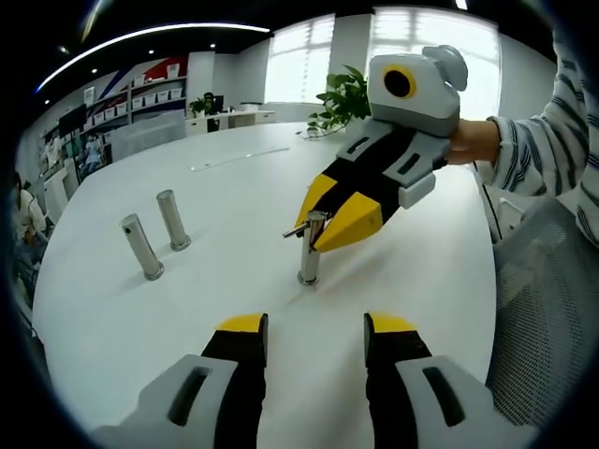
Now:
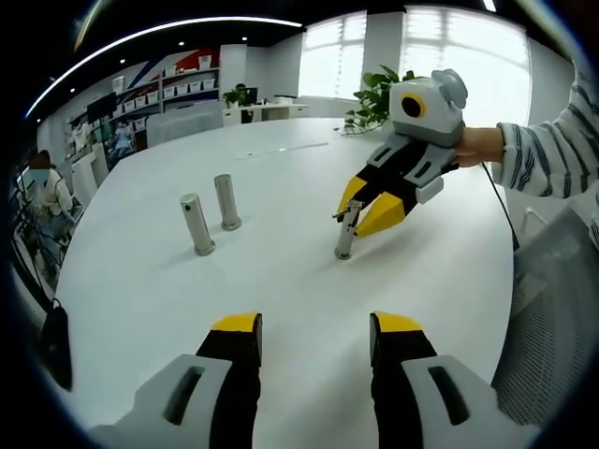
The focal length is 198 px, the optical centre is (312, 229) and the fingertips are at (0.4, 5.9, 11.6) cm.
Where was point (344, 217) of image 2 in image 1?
[305, 233]
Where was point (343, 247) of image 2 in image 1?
[308, 271]
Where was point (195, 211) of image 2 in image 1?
[137, 233]
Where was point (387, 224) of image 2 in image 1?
[358, 236]
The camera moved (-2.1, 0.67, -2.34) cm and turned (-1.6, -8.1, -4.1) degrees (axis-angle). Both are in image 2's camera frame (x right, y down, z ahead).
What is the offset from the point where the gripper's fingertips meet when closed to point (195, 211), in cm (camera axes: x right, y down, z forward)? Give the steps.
Match in image 1: (137, 233)
Lens distortion: too large to triangulate
Depth ~ 16.4 cm
Right of the camera ~ -11.1 cm
Down from the camera ~ -1.7 cm
From the fingertips = (right, down, depth) - fingertips = (-11.1, -1.7, 16.4) - (0.4, 5.9, 11.6) = (-11.5, -7.6, 4.8) cm
Between the fingers? no
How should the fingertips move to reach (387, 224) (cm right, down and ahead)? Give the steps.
Match in image 1: (358, 236)
Lens distortion: too large to triangulate
Depth ~ 17.0 cm
Right of the camera ~ 6.7 cm
Down from the camera ~ -0.4 cm
From the fingertips = (right, down, depth) - fingertips = (6.7, -0.4, 17.0) - (0.4, 5.9, 11.6) = (6.3, -6.3, 5.4) cm
Between the fingers? no
